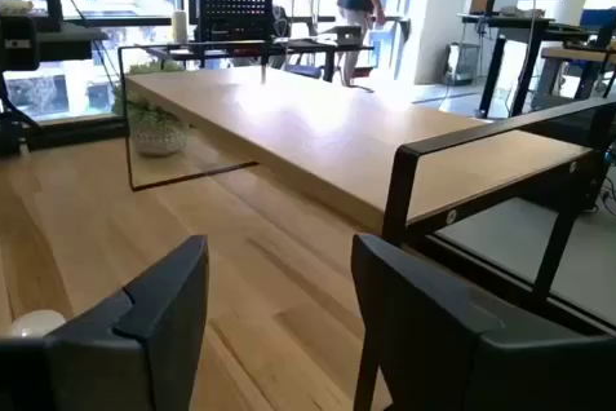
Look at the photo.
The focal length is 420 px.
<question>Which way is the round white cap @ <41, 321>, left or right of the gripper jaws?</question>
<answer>left</answer>
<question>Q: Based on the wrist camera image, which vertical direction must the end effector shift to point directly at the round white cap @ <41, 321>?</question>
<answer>down</answer>
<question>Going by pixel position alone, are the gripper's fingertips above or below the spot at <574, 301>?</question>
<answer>above</answer>
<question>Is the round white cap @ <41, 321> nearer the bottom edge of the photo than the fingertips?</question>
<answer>yes</answer>
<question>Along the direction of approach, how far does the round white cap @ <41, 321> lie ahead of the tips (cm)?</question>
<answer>10.5 centimeters</answer>
